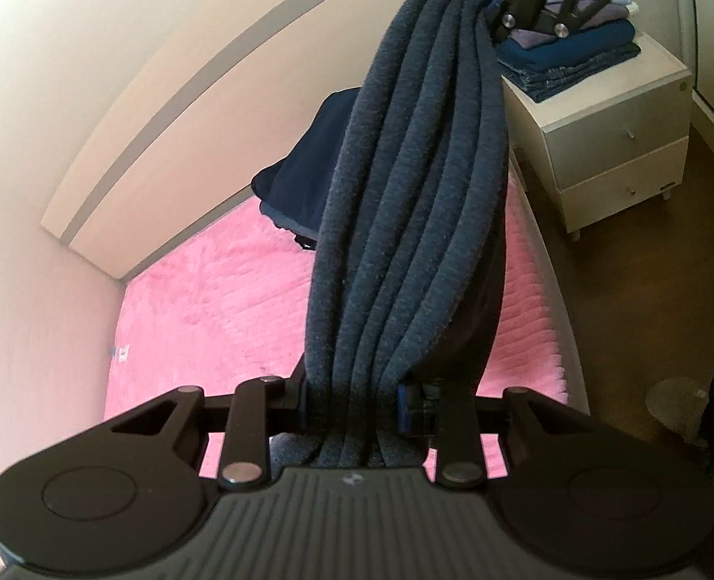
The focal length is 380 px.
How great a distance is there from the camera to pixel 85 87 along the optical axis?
660mm

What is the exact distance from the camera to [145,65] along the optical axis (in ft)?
2.135

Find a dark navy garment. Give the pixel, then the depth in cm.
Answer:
(410, 215), 10.1 cm

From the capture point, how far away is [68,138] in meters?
0.771

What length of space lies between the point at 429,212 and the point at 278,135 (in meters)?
0.869

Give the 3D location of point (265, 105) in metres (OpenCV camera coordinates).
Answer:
(-0.213, -0.428, 0.786)

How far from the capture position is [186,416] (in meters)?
0.080

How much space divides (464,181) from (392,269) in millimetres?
32

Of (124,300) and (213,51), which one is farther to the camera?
(124,300)

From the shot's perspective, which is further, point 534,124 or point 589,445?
point 534,124

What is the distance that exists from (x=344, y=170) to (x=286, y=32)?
0.747m

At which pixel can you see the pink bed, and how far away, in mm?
(219, 305), 826 mm

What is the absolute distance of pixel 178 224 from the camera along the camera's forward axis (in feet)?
3.562

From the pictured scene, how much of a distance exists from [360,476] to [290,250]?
70.5cm

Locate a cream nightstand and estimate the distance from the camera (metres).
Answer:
(621,138), 0.564 metres

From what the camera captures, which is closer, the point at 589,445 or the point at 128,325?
the point at 589,445

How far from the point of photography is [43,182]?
0.878m

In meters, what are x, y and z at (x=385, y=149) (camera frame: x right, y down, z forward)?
(0.008, -0.039, 0.099)

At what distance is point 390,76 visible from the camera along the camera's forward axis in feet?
0.318

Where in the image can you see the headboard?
(183, 78)

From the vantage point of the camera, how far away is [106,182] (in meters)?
0.910
